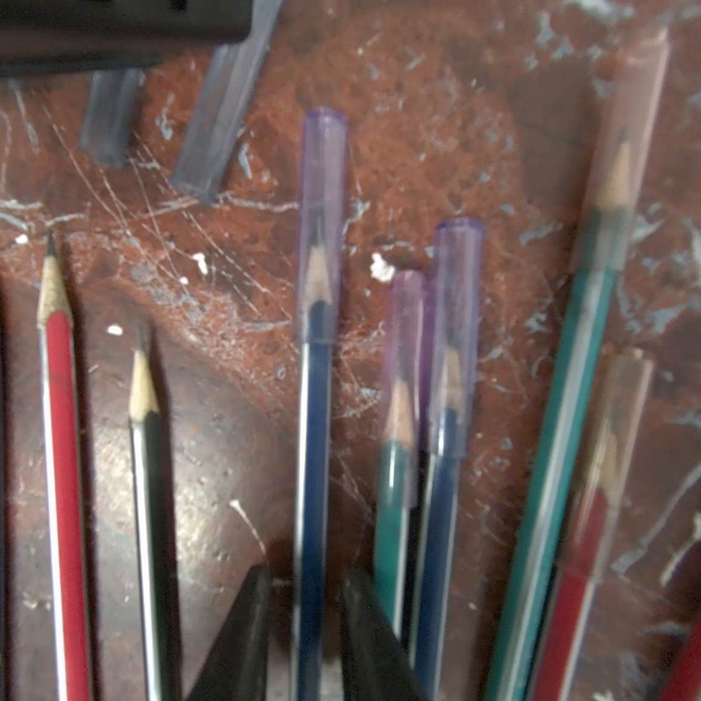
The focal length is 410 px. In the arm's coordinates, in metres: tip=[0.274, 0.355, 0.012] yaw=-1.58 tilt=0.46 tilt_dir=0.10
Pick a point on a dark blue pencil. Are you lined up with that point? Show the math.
Dark blue pencil: pixel (313, 475)
Going straight down, the gripper lands at: (305, 582)
Error right in the picture ≈ 0.002 m
Error up in the picture ≈ 0.025 m
Picture right, in the arm's axes = (cos(yaw), sin(yaw)) = (cos(-1.58), sin(-1.58)) = (-0.009, -1.000)
Picture up, in the arm's axes = (-sin(yaw), cos(yaw)) = (1.000, -0.009)
Move = error right · picture right + error up · picture up = 0.002 · (-0.009, -1.000) + 0.025 · (1.000, -0.009) = (0.025, -0.002) m
Goal = tip + move = (0.274, 0.355) + (0.025, -0.002) = (0.299, 0.353) m
Length of the move = √(0.025² + (-0.002)²) = 0.025 m
Lined up (within 0.02 m)? 0.025 ≥ 0.02, so no
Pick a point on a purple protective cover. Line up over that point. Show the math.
Purple protective cover: pixel (324, 193)
Going straight down, the gripper lands at: (305, 582)
Error right in the picture ≈ 0.004 m
Error up in the picture ≈ 0.083 m
Picture right, in the arm's axes = (cos(yaw), sin(yaw)) = (cos(-1.58), sin(-1.58)) = (-0.009, -1.000)
Picture up, in the arm's axes = (-sin(yaw), cos(yaw)) = (1.000, -0.009)
Move = error right · picture right + error up · picture up = 0.004 · (-0.009, -1.000) + 0.083 · (1.000, -0.009) = (0.083, -0.005) m
Goal = tip + move = (0.274, 0.355) + (0.083, -0.005) = (0.357, 0.350) m
Length of the move = √(0.083² + (-0.005)²) = 0.083 m
Already lined up (within 0.02 m)? 0.083 ≥ 0.02, so no
